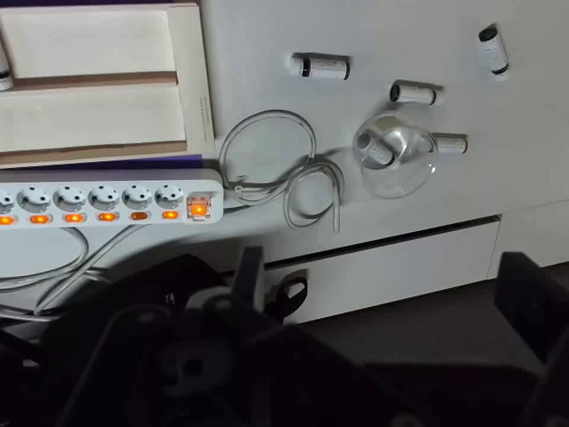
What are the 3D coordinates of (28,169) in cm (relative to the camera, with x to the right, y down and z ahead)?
(-33.5, -5.8, 58.3)

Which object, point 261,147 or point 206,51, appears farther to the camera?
point 261,147

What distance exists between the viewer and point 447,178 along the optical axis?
0.748 meters

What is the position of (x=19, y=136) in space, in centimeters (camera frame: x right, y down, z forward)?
(-33.2, -9.7, 56.0)

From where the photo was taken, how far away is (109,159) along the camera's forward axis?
57.8cm

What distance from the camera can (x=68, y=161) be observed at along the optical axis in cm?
57.2

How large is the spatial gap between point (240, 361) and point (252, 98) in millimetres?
527

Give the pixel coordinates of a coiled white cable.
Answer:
(310, 178)

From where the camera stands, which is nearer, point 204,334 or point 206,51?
point 204,334

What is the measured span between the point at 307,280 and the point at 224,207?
0.760ft

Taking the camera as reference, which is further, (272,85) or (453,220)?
(453,220)

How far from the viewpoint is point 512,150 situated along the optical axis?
2.440ft

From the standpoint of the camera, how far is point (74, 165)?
0.595m

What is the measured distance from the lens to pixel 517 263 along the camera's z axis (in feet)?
0.476

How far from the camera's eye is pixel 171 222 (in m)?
0.637

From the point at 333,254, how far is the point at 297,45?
1.247 feet

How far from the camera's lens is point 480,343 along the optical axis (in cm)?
85.3

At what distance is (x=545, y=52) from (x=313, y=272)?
0.519m
